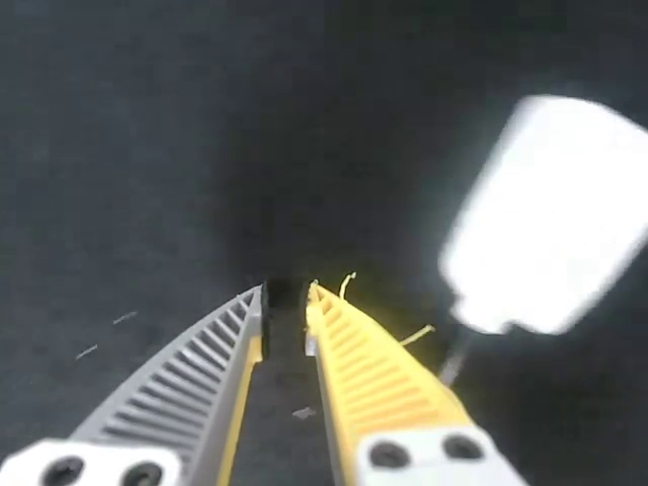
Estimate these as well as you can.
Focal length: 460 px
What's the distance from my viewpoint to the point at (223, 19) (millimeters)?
Roughly 109 mm.
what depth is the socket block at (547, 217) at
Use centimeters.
Approximately 12.2 cm.
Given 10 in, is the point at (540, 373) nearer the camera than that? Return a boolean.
true
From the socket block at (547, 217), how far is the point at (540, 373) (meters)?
Close to 0.048 m.
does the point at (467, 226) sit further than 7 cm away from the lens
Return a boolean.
true
